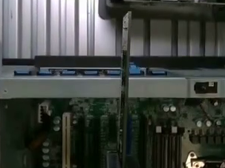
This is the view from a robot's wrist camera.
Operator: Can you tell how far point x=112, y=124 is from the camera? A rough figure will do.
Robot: 40 centimeters
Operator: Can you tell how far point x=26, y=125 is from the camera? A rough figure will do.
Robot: 35 centimeters
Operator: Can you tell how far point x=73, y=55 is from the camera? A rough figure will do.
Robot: 39 centimeters
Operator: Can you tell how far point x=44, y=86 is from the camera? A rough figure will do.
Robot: 24 centimeters
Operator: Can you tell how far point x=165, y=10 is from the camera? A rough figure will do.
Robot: 41 centimeters
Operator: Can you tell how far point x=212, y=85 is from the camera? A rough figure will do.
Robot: 25 centimeters
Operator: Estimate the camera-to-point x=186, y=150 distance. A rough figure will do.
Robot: 41 centimeters
